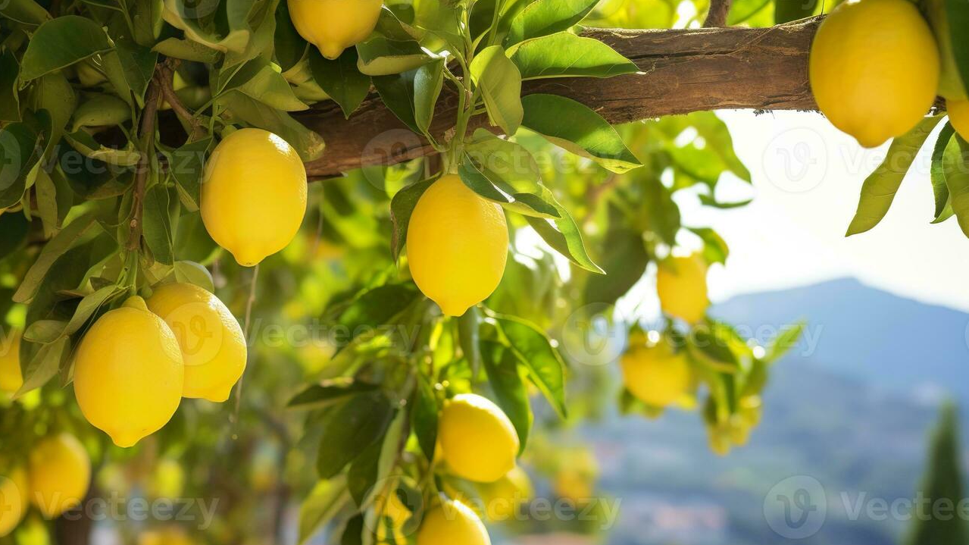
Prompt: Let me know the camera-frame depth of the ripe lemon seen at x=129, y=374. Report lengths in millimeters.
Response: 829 mm

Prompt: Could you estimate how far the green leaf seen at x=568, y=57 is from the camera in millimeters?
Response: 918 mm

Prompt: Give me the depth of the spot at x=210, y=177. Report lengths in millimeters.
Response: 874 mm

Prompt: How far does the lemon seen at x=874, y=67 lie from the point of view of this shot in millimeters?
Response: 810 mm

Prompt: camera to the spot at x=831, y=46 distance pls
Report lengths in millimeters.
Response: 834 mm

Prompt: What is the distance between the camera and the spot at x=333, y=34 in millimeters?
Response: 871 mm

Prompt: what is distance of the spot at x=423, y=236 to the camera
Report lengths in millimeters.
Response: 883 mm

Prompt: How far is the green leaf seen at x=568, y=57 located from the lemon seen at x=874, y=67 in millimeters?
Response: 195 mm

